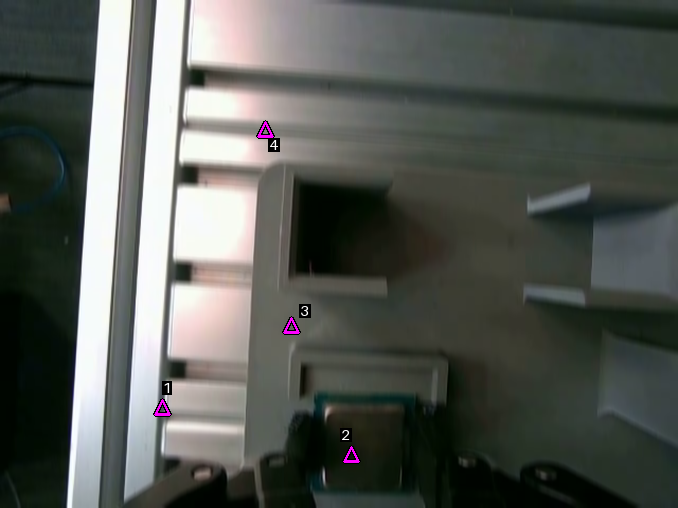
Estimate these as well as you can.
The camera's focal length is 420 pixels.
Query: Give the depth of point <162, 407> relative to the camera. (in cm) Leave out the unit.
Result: 17
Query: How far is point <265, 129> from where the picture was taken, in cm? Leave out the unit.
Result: 17
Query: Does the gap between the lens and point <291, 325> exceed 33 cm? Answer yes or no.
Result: No
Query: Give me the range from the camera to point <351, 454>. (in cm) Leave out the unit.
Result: 15
